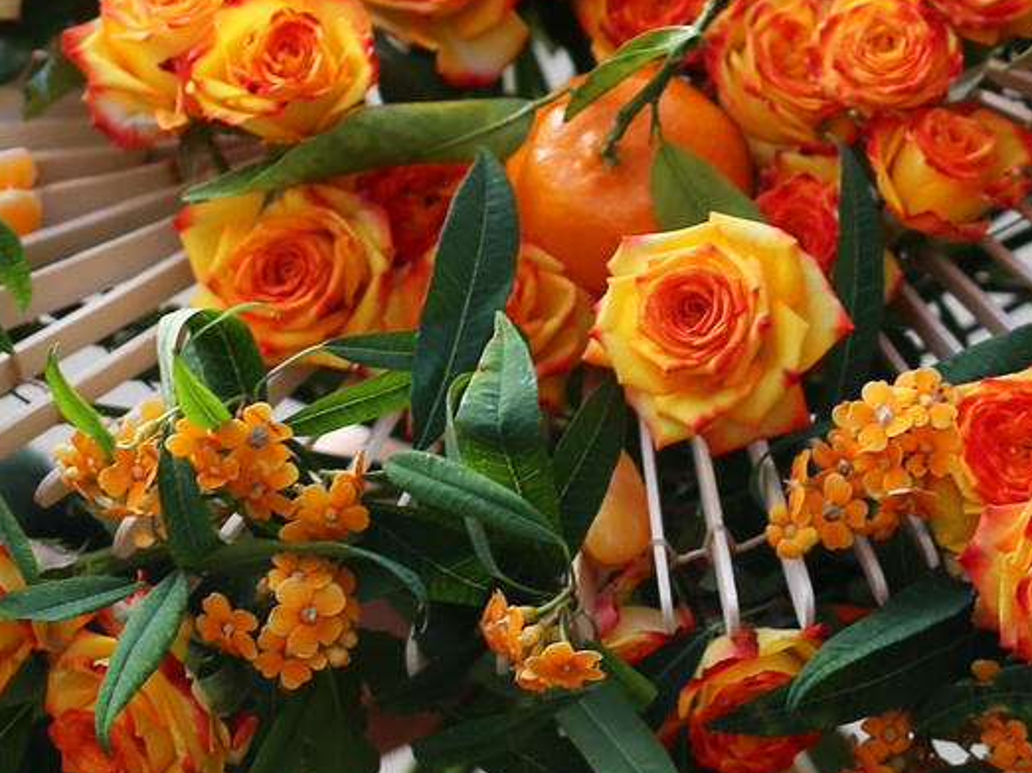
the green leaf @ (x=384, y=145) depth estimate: 36.4 inches
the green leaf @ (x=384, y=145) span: 2.9 inches
